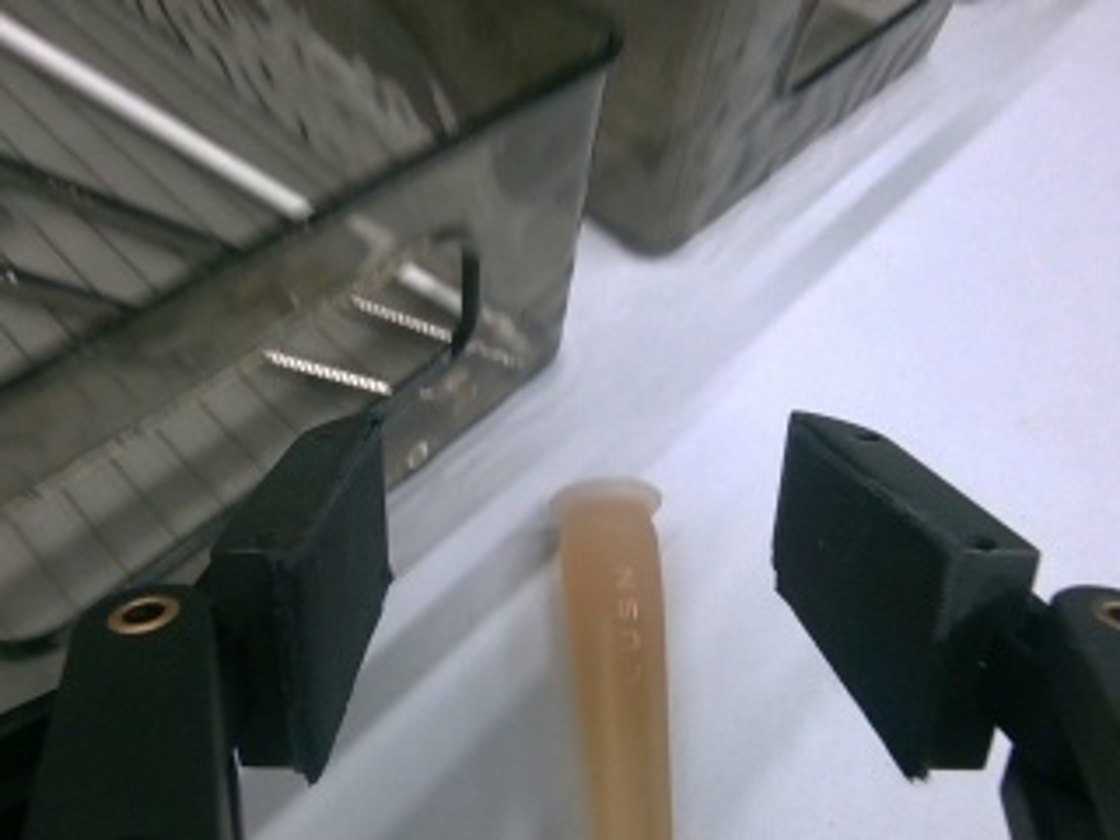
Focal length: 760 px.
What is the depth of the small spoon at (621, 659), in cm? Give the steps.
Actual size ≈ 1.7 cm
Edge pixels: (569, 661), (667, 658)
Size in pixels = √((667 − 569)² + (661 − 658)²) = 98 px
Depth = focal length × actual size ÷ size in pixels = 760 × 1.7 ÷ 98 = 13.2 cm
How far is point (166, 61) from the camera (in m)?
0.229
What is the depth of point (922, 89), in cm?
24.7
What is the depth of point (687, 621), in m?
0.144
